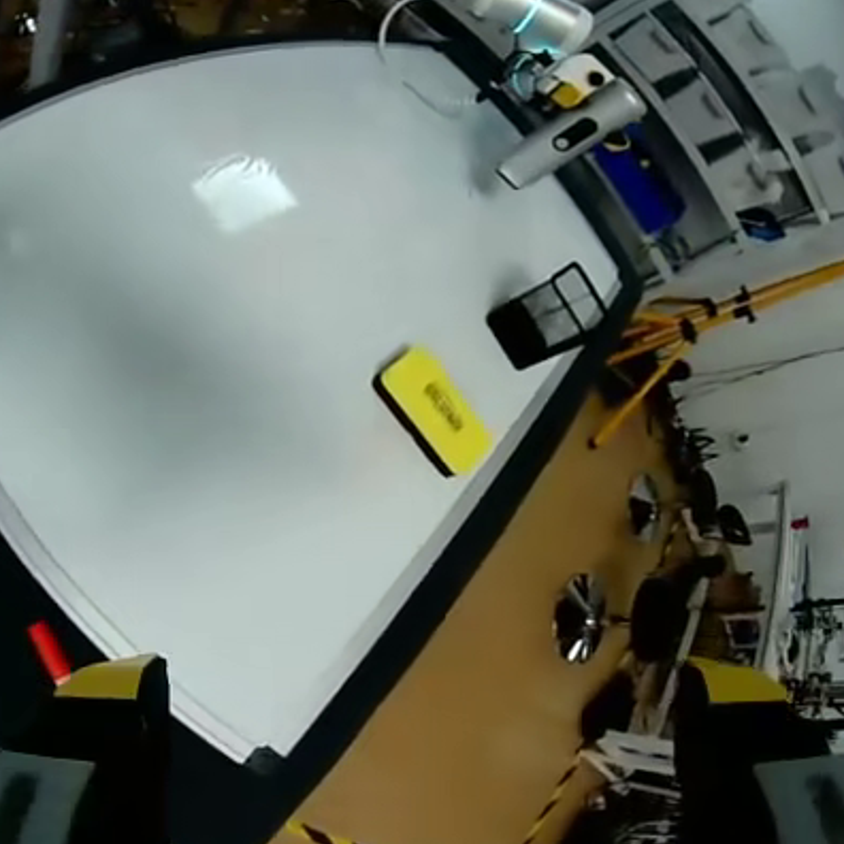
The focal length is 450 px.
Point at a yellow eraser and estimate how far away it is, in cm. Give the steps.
Position in the image: (414, 386)
Endpoints: (394, 360), (477, 464)
Apparent span = sqrt((477 - 394)^2 + (464 - 360)^2) = 133 px
Actual span ≈ 11.1 cm
Depth = focal length * actual span / apparent span = 450 * 11.1 / 133 = 37.6 cm
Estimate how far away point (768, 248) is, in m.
1.566
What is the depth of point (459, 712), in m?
1.291
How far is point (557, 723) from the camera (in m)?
1.547
